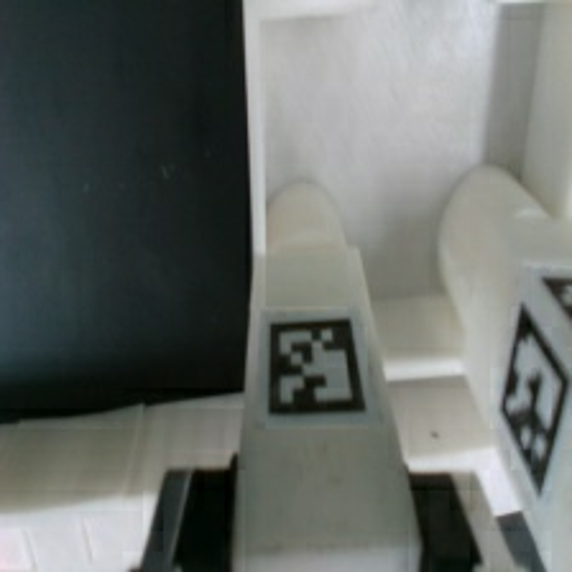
(1) How far from the camera would you say pixel [14, 445] is?
Solution: 156 mm
(2) Where along the depth axis is pixel [463, 238], counting from the camera?
Solution: 136 mm
(3) pixel [113, 420] vs pixel [397, 62], which is further away
Solution: pixel [113, 420]
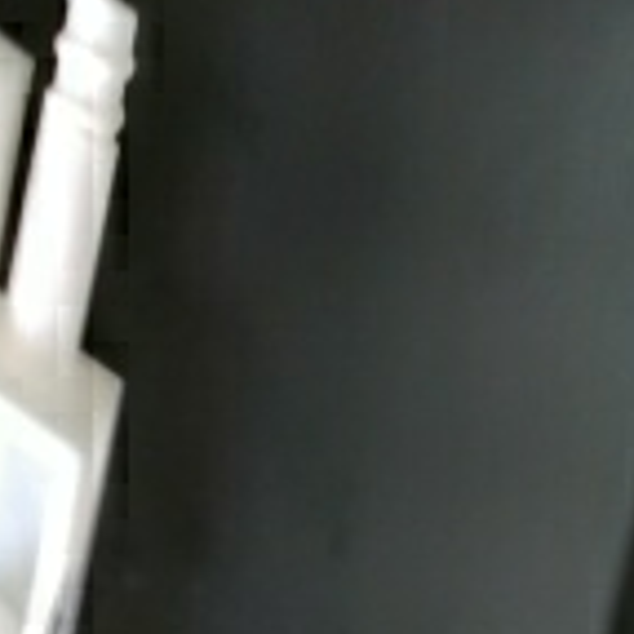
(4) How far from the camera would you say pixel [334, 334] is?
Solution: 162 mm
(5) Where along the depth axis is pixel [565, 290], counting from the camera?
Solution: 162 mm
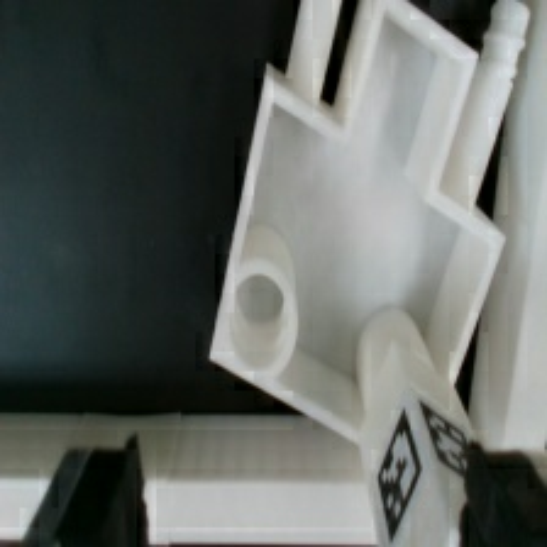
(6) How far from the camera would you say pixel [106, 399] is?
Solution: 203 mm
(7) Where along the depth axis is pixel [326, 250], counting from the camera?
Solution: 185 mm
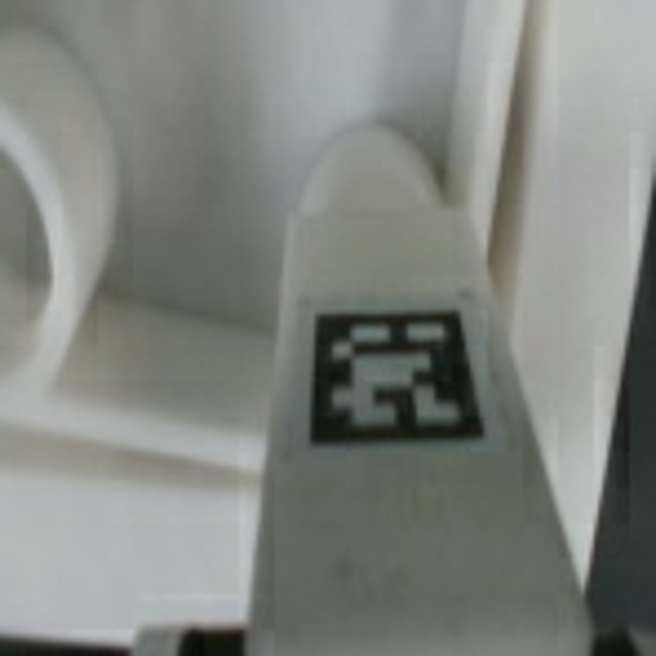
(8) How far from the camera would you say pixel [99, 166] is?
Solution: 140 mm
(9) Where along the depth axis is pixel [263, 68], counting from the camera?
Solution: 142 mm
